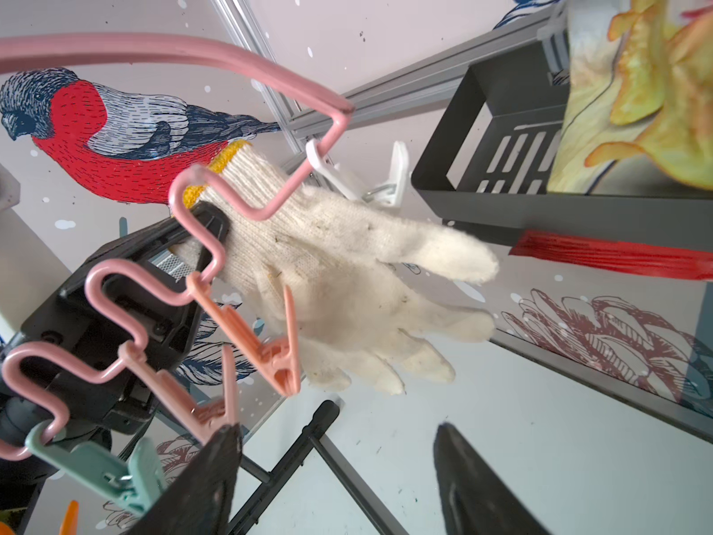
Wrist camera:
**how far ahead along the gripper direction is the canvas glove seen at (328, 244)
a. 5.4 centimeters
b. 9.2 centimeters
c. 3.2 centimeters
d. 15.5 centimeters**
b

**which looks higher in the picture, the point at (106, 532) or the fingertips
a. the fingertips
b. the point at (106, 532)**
a

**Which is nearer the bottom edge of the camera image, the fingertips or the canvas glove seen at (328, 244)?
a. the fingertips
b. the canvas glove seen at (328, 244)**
a

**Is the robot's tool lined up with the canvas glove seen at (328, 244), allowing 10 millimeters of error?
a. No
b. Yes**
a

